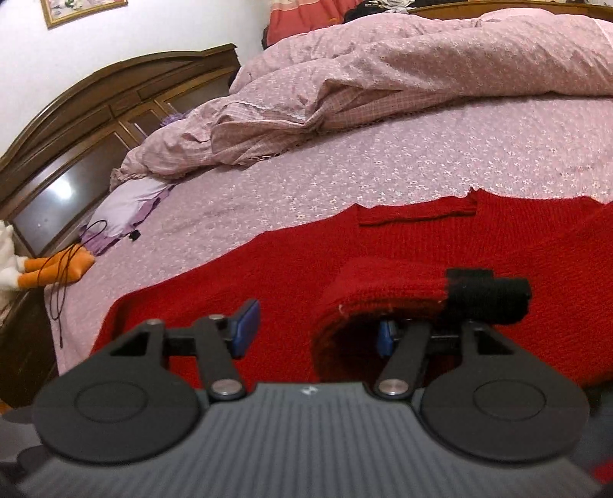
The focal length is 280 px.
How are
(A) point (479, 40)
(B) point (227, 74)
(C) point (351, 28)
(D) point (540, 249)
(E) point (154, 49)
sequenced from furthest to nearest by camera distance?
(B) point (227, 74), (E) point (154, 49), (C) point (351, 28), (A) point (479, 40), (D) point (540, 249)

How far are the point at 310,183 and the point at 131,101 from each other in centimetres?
132.0

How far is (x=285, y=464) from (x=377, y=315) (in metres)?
0.071

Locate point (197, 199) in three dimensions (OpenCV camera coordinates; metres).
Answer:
(-0.272, -0.087, 0.643)

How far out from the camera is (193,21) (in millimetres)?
1470

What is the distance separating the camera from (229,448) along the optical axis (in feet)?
0.124

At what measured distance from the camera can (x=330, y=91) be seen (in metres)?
0.540

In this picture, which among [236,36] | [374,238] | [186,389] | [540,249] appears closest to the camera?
[186,389]

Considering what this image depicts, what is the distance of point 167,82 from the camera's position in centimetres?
133.9

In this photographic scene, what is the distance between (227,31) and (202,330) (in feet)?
7.980

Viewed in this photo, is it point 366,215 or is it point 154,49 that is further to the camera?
point 154,49

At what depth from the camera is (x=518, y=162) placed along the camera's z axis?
0.294m

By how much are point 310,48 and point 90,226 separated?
3.526 ft

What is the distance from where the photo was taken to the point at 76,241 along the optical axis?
0.712m

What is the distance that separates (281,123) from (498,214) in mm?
502

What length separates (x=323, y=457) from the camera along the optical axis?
0.037 metres

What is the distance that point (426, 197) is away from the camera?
0.318 metres

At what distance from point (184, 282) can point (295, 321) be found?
179 millimetres

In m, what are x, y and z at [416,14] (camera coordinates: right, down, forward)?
(0.787, -1.640, 1.531)

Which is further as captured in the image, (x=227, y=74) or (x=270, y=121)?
(x=227, y=74)

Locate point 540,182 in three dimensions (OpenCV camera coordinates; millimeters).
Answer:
(271, -63, 251)

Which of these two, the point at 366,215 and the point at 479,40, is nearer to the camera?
the point at 366,215

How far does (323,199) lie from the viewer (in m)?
0.406
